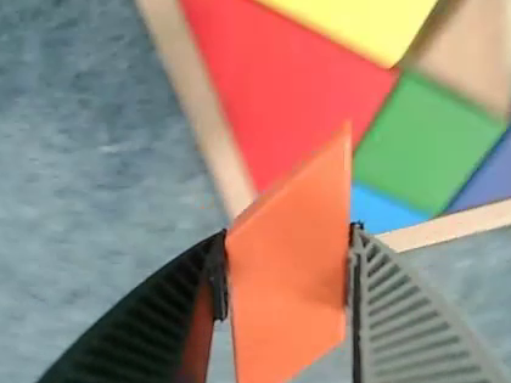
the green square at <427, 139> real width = 3cm.
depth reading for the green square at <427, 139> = 16cm.
